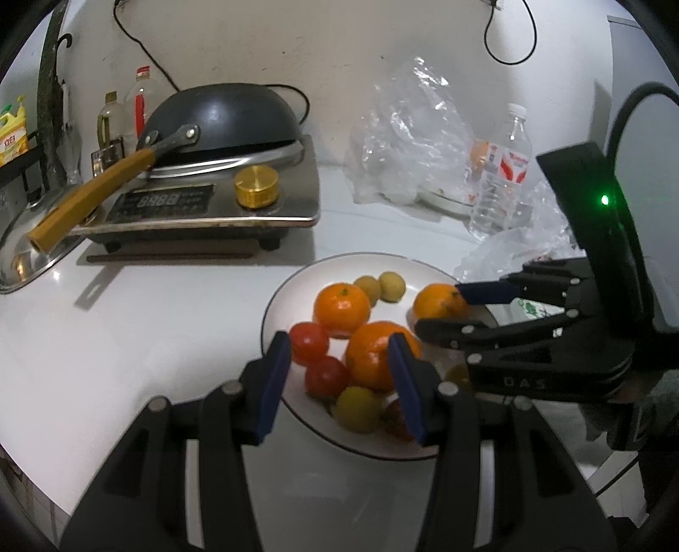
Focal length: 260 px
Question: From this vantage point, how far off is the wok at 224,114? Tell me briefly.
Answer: Roughly 278 millimeters from the viewpoint.

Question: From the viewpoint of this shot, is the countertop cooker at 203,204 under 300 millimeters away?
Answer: Yes

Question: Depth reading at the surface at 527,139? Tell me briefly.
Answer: Depth: 269 millimeters.

